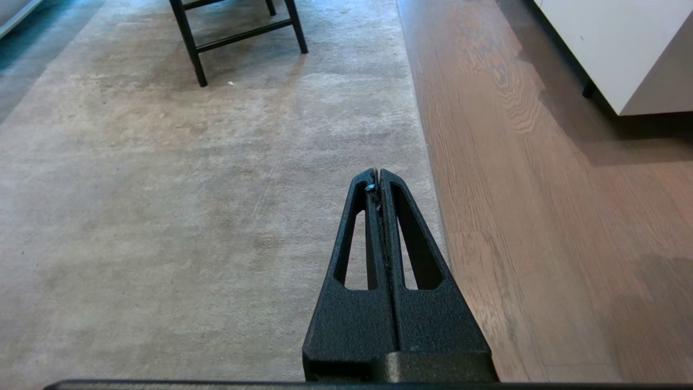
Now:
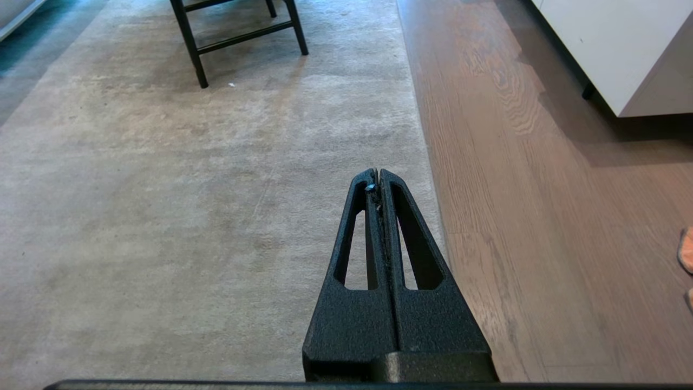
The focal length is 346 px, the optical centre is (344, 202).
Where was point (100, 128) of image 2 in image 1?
[99, 126]
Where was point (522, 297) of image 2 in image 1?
[522, 296]
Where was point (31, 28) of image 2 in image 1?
[30, 26]
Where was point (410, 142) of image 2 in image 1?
[410, 141]
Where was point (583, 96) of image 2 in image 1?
[584, 95]
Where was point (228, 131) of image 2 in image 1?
[228, 130]
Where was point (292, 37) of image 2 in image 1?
[292, 35]
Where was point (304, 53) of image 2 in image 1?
[303, 51]
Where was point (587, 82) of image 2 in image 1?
[587, 80]
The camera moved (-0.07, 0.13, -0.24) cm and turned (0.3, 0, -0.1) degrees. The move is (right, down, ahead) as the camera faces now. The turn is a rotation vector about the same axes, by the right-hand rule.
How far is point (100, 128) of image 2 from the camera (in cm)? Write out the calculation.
Same point in image 1: (99, 126)
Lens distortion: small
With the camera's turn undone = (99, 126) rotated by (-0.3, 0, 0.1) degrees = (99, 127)
Disparity in x = 99 - 100 = -1 px, too small to triangulate
Depth ~ 116.3 cm
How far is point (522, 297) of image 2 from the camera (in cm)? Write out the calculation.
Same point in image 1: (522, 296)
Lens distortion: small
With the camera's turn undone = (522, 296) rotated by (-0.3, 0, 0.1) degrees = (522, 298)
Disparity in y = 298 - 297 = 1 px, too small to triangulate
Depth ~ 73.9 cm
